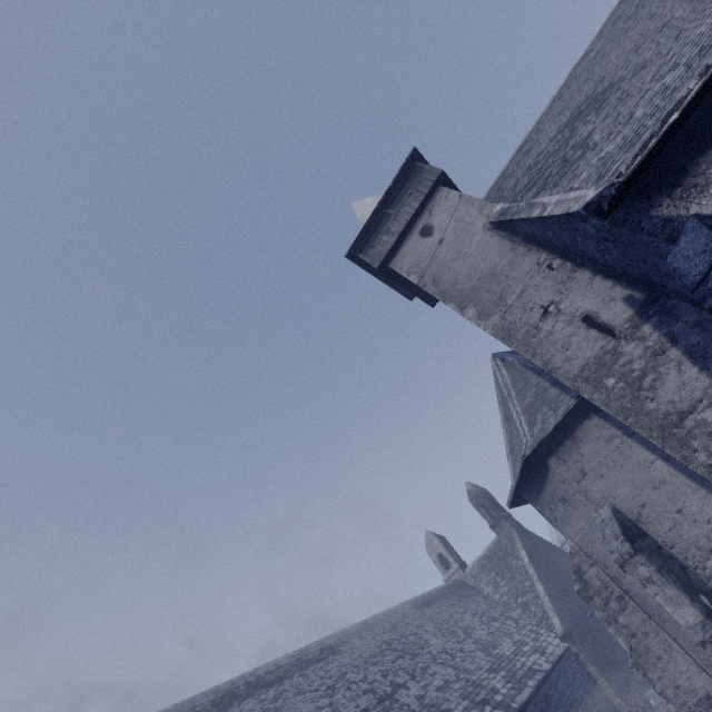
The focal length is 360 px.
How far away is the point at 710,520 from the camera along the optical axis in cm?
864

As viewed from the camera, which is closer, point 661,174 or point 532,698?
point 661,174

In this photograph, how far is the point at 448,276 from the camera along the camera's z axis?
10.6m

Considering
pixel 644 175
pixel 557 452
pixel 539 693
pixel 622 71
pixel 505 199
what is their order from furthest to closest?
pixel 539 693
pixel 557 452
pixel 505 199
pixel 622 71
pixel 644 175

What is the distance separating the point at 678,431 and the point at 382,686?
14341 millimetres

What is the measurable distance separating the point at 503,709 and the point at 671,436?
12.3 m

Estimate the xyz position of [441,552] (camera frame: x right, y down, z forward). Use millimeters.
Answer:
(6881, 15875, 28781)

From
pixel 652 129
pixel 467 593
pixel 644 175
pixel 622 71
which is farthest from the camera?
pixel 467 593

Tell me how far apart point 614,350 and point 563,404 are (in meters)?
4.43

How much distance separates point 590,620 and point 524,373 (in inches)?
674

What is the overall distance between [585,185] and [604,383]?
3855 millimetres

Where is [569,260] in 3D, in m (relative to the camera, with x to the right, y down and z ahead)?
(4.98, -2.23, 8.33)

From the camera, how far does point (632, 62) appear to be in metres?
7.64

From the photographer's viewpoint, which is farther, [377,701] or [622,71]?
[377,701]

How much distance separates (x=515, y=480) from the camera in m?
12.9

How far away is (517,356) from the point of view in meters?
14.3

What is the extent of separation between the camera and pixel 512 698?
12883mm

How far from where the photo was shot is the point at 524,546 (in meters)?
23.3

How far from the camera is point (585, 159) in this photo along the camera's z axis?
280 inches

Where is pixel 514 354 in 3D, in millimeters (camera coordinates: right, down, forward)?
(6638, -70, 14906)

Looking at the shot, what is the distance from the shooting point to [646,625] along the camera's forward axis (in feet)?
34.1

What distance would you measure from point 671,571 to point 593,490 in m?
2.31

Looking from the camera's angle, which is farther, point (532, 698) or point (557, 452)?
point (532, 698)
